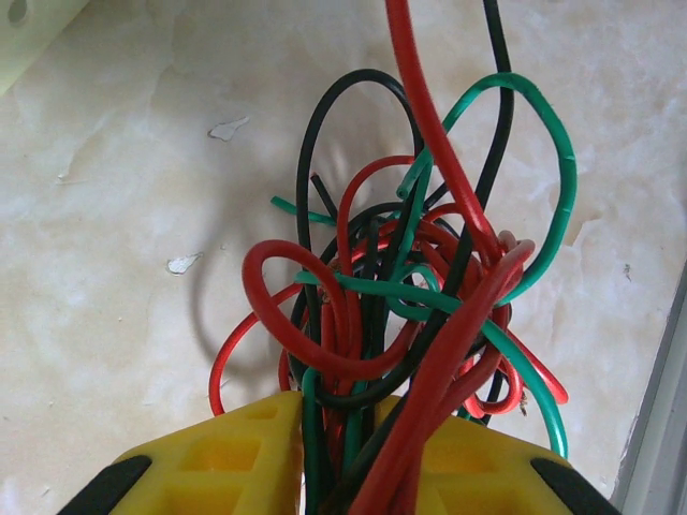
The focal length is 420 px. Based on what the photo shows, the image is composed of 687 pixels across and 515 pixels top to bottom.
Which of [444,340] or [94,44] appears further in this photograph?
[94,44]

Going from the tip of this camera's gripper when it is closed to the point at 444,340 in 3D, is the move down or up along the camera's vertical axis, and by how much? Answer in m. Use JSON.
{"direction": "up", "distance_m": 0.023}

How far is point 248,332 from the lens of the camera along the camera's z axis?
0.142m

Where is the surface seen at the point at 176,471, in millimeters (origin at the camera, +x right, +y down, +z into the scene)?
(-23, 31, 61)

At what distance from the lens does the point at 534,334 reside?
0.587 ft

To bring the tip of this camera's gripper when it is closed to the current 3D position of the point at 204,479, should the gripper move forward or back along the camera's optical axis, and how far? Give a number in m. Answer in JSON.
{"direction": "back", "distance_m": 0.035}

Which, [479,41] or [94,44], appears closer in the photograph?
[94,44]

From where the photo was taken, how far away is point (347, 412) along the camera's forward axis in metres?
0.079

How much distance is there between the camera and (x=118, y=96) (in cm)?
14.4

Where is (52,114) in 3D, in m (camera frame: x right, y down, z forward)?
(-0.093, -0.048, 0.136)

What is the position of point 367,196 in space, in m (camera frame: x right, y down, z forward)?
(0.012, -0.025, 0.167)

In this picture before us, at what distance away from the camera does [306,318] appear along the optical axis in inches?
5.20

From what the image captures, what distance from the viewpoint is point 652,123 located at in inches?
9.31

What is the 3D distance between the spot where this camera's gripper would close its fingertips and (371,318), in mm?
23

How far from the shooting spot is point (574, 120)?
8.52 inches

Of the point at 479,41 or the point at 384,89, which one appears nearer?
the point at 384,89

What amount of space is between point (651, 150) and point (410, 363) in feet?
0.779

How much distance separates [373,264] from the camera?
11.5 centimetres

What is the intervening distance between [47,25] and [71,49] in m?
0.011

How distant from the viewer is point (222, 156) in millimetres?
152

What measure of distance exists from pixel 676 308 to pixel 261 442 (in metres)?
0.233

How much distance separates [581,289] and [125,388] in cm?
19.0

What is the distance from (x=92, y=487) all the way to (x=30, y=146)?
0.119 metres

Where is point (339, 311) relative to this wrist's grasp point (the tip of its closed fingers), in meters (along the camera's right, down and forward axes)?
(0.000, -0.023, 0.001)

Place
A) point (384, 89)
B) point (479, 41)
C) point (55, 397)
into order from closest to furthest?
point (55, 397)
point (384, 89)
point (479, 41)

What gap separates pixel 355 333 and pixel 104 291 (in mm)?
85

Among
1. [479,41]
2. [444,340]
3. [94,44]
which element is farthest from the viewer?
[479,41]
